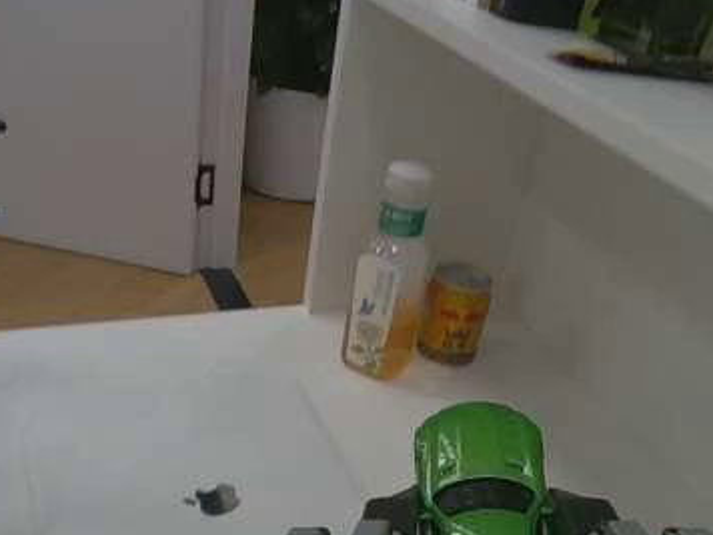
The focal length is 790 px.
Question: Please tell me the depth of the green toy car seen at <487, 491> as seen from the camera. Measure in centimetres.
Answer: It's roughly 19.1 centimetres from the lens.

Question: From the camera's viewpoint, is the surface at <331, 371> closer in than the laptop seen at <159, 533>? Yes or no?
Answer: no

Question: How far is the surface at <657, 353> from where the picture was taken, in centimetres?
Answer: Maybe 67.6 centimetres.

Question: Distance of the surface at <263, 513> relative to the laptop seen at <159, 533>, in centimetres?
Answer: Roughly 7.2 centimetres in a straight line.

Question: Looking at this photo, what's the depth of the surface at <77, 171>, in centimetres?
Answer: Looks like 215.9 centimetres.

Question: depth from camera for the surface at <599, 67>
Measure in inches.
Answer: Somewhere near 18.9 inches.

